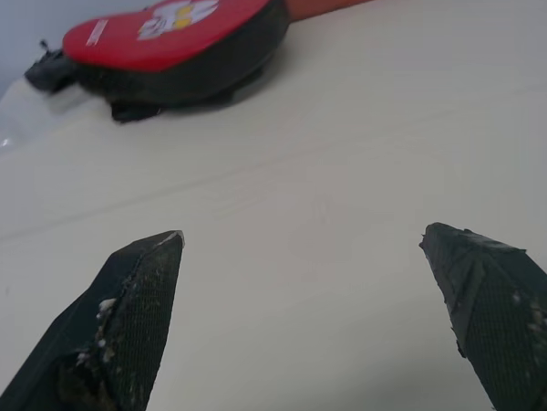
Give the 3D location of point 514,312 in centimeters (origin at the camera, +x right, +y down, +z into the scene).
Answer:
(4.4, 2.0, 6.4)

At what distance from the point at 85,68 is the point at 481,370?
42.6cm

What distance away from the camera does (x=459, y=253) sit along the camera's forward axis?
0.268 feet

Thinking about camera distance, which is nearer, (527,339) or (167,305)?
(527,339)

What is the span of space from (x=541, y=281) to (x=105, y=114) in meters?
0.44

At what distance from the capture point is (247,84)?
0.39 metres

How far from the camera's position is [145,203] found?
28.5 cm

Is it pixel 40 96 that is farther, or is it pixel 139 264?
pixel 40 96

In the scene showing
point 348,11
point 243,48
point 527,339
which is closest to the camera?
point 527,339

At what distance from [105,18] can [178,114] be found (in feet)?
0.61

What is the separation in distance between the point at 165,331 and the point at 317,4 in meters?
0.49

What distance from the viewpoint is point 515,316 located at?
2.53 inches

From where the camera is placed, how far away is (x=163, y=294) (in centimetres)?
8.3

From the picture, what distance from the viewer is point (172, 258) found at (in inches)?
3.59

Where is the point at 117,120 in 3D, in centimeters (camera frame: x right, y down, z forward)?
(-17.2, -9.4, 39.7)

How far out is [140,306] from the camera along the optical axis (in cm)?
7.0

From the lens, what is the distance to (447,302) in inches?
3.43

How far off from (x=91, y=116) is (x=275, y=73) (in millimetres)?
222

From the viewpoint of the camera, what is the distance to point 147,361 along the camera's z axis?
0.07 metres

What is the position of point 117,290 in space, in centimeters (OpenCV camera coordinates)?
(-2.8, 1.6, 6.5)

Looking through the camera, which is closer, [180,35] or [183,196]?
[183,196]

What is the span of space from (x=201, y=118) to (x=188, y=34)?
8.1 cm

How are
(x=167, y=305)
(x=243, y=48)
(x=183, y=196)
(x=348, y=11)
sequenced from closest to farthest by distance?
(x=167, y=305)
(x=183, y=196)
(x=243, y=48)
(x=348, y=11)
